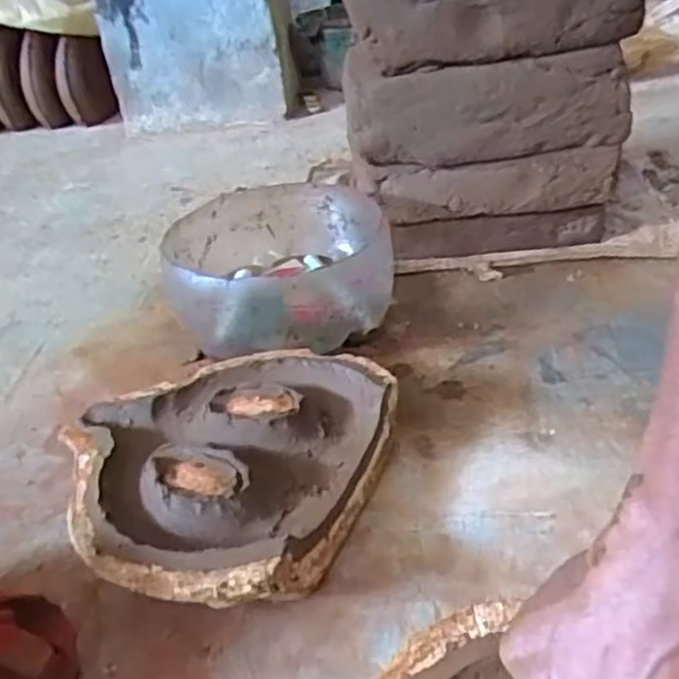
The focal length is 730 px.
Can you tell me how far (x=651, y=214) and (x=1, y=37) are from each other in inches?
53.99

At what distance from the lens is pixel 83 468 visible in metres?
0.583

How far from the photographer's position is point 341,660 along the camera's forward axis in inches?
18.98

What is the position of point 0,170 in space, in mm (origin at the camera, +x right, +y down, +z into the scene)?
(-681, -339, 1459)

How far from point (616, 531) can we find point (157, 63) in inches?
57.02

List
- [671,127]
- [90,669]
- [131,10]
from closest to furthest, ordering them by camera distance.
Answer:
[90,669], [671,127], [131,10]

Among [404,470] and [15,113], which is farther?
[15,113]

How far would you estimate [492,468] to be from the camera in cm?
60.7

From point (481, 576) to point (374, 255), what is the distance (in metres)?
0.316

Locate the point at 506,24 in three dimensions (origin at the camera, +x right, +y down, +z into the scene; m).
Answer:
(0.164, -0.310, 0.716)

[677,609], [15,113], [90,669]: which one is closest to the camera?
[677,609]

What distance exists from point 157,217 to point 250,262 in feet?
1.074

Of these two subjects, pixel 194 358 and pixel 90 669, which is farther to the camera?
pixel 194 358

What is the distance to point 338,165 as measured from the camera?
49.20 inches

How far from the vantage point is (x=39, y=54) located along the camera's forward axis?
1.571 meters

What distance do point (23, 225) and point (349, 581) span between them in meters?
0.907

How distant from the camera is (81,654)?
506 millimetres

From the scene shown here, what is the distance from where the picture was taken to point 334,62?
5.315ft

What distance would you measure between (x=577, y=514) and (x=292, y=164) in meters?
0.899

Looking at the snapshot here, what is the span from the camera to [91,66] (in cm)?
160.1

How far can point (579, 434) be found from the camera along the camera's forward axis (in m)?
0.629

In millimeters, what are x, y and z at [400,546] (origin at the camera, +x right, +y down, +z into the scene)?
(46, 157, 551)

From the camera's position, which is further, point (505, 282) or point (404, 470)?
point (505, 282)
